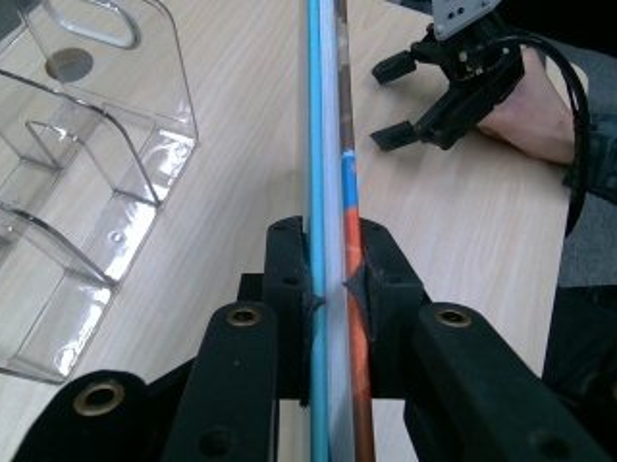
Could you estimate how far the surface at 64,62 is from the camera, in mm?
about 426 millimetres
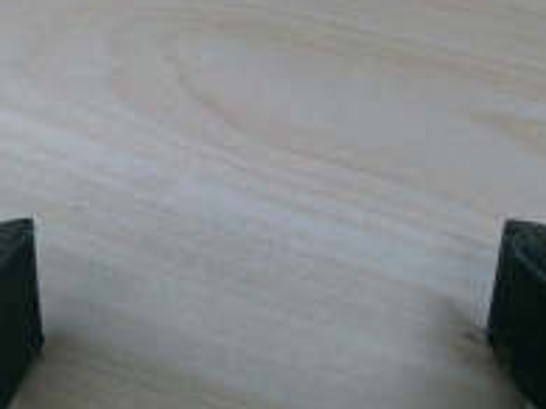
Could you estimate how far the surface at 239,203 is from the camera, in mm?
about 118 millimetres
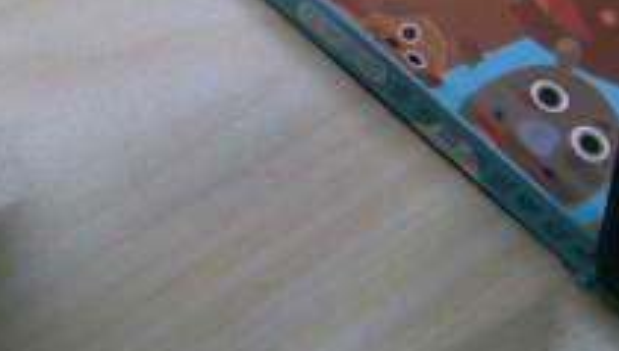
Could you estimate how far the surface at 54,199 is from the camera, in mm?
about 99 millimetres
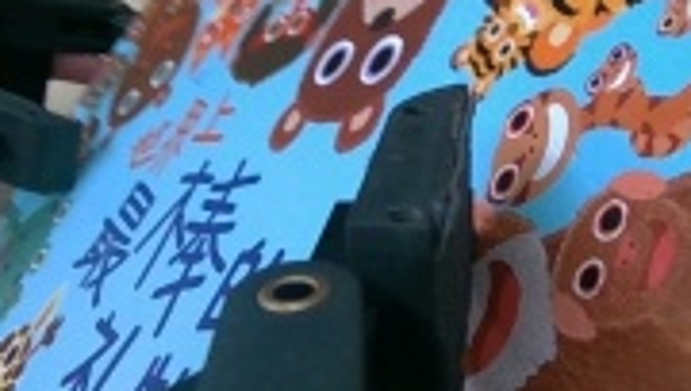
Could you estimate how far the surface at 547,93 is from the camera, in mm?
about 123 millimetres
